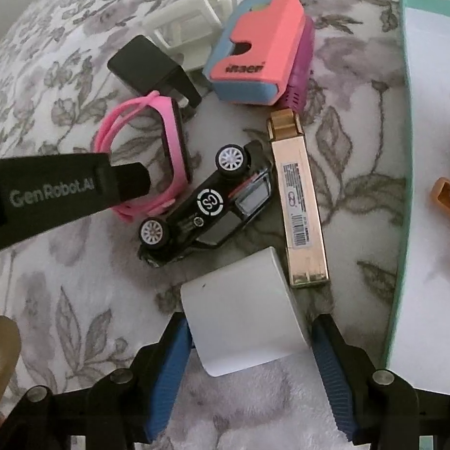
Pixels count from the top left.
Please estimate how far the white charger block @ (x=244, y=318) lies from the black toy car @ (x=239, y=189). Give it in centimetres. 5.0
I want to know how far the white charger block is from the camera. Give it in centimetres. 10.6
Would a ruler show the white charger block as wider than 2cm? yes
